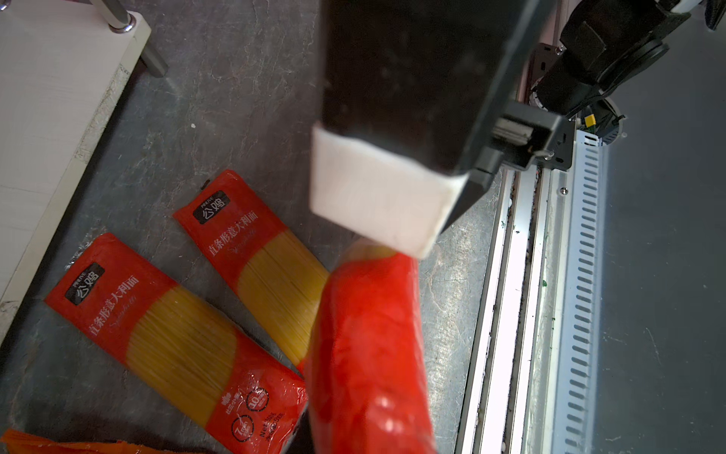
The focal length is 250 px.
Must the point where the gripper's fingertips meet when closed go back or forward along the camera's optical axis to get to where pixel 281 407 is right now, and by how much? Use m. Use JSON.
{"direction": "forward", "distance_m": 0.153}

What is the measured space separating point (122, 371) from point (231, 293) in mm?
130

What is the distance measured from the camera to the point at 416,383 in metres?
0.060

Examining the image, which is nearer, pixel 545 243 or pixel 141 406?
pixel 141 406

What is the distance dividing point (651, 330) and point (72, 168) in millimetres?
663

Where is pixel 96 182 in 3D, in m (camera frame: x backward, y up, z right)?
(-0.326, 0.051, -0.338)

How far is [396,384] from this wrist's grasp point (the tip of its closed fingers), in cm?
4.4

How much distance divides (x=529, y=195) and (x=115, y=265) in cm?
50.3

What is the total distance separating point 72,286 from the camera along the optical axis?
26.6 centimetres

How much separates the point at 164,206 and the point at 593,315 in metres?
0.537

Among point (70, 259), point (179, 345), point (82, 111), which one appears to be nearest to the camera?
point (179, 345)

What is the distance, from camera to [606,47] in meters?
0.260

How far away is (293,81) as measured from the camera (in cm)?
37.9

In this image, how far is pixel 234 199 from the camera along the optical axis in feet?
0.984

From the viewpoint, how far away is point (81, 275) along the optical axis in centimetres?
26.8

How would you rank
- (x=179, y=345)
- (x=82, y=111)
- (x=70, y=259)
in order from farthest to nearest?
(x=70, y=259)
(x=82, y=111)
(x=179, y=345)

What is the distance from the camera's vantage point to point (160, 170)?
33.4 cm

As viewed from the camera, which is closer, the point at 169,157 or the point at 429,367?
the point at 429,367

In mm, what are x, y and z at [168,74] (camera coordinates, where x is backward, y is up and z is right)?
(-375, 207, -282)

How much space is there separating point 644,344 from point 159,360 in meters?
0.527

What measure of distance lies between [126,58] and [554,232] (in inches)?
22.28

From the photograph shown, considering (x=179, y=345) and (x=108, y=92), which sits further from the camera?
(x=108, y=92)

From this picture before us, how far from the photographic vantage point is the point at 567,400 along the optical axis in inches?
10.91

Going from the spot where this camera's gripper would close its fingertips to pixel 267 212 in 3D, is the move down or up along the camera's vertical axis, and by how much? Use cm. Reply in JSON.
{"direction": "up", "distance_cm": 6.5}

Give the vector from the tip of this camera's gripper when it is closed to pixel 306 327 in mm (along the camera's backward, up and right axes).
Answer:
(-171, -47, -55)

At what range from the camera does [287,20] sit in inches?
16.18

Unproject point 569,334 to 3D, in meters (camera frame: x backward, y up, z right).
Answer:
(-0.295, -0.118, 0.243)
